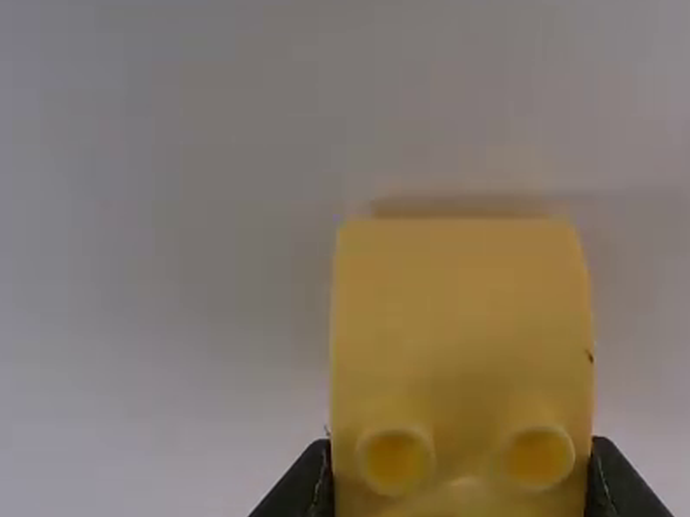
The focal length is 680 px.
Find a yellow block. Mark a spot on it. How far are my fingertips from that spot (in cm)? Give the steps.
Where the fingertips would meet: pixel (448, 481), depth ≈ 9.5 cm
Yellow block: pixel (462, 322), depth ≈ 8.2 cm
Ahead = object depth − fingertip depth = 8.2 − 9.5 = -1.3 cm
Right of the fingertips ≈ 0.2 cm
Down from the fingertips ≈ -2.4 cm
Distance = √(ahead² + right² + down²) = √((-1.3)² + 0.2² + (-2.4)²) = 2.7 cm
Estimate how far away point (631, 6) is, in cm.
8.7
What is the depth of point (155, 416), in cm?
11.9
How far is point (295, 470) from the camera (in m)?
0.08
